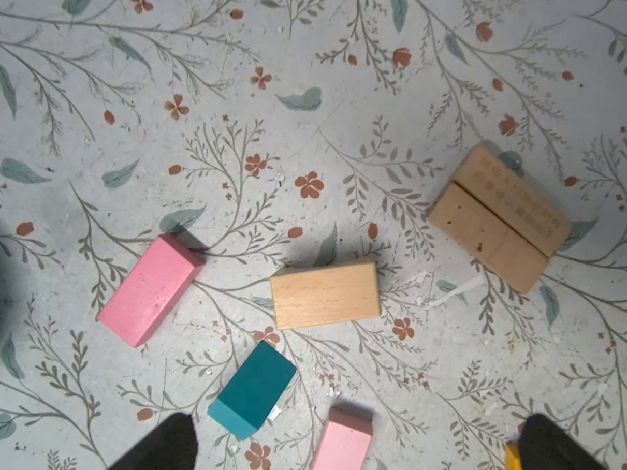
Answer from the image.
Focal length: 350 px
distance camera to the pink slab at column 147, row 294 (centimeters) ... 20.7
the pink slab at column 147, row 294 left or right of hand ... left
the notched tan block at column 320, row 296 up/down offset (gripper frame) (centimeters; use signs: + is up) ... -2.9
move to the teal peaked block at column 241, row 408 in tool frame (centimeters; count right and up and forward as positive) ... [-6.6, -8.6, 7.5]
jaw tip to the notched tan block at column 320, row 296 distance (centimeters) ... 10.4
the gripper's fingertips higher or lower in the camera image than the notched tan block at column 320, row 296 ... lower
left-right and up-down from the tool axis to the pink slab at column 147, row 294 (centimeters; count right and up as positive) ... [-12.4, -3.6]
